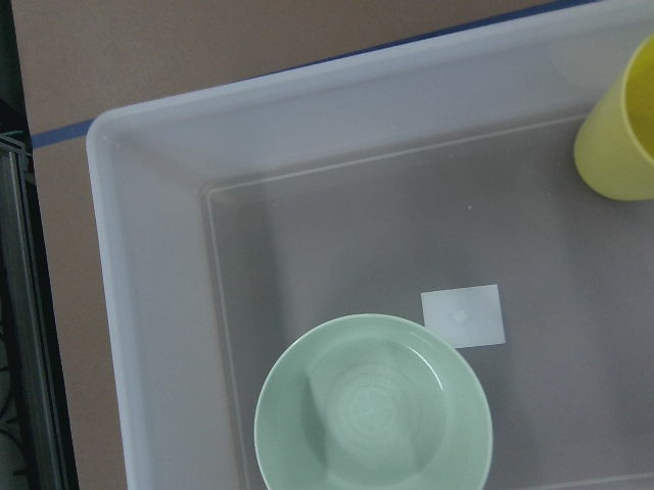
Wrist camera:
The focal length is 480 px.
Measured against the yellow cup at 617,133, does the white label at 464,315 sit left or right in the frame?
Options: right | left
left
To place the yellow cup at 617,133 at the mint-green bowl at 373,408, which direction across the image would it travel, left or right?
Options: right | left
left
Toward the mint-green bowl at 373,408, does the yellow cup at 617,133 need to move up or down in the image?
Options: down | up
down
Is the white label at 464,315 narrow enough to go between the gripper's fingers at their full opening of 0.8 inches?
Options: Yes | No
No
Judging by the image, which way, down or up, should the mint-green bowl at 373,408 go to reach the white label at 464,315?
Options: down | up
up
